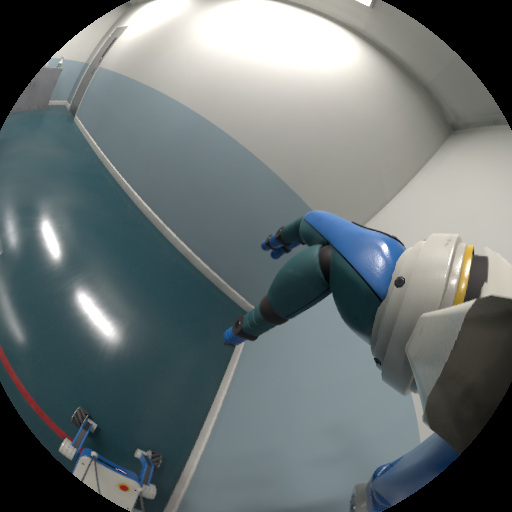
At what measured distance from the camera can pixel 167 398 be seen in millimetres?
666

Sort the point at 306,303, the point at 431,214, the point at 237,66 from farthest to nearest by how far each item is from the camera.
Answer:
1. the point at 237,66
2. the point at 431,214
3. the point at 306,303

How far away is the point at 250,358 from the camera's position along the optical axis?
1019 millimetres

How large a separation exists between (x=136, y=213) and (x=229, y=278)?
3.797 ft

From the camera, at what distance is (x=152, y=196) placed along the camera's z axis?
1389 mm

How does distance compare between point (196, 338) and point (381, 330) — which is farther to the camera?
point (196, 338)

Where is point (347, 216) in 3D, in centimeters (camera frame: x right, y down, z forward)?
(66.8, -28.8, 111.1)

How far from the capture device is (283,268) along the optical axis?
0.312 feet

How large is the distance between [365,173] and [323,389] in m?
1.294

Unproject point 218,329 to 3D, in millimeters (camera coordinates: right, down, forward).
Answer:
(-308, 603, 1301)

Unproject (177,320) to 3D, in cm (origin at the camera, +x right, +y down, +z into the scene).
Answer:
(-57.0, 46.8, 109.8)

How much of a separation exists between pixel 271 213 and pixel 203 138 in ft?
2.683

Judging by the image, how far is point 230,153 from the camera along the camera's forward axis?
43.55 inches

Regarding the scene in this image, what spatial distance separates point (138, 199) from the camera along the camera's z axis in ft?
4.666

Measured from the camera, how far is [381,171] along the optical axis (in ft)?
2.966

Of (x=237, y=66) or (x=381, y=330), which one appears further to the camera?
(x=237, y=66)

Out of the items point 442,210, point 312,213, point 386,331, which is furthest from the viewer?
point 442,210

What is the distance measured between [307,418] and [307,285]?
66.6 cm

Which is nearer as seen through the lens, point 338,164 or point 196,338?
point 338,164

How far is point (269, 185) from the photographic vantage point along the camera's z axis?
1153 millimetres

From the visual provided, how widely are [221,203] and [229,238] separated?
0.294 meters

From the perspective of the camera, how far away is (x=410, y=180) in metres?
0.849

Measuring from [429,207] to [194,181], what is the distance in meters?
1.639
